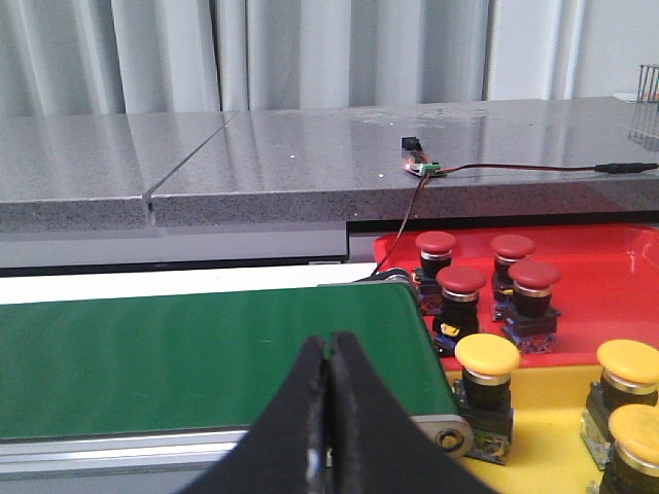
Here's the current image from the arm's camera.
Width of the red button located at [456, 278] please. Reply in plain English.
A grasp on the red button located at [456, 278] requires a jaw opening of about 3.6 cm.
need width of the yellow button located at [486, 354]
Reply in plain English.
The real-world width of the yellow button located at [486, 354] is close to 3.8 cm.
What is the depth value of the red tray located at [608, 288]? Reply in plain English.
The red tray located at [608, 288] appears at a camera distance of 52.8 cm.
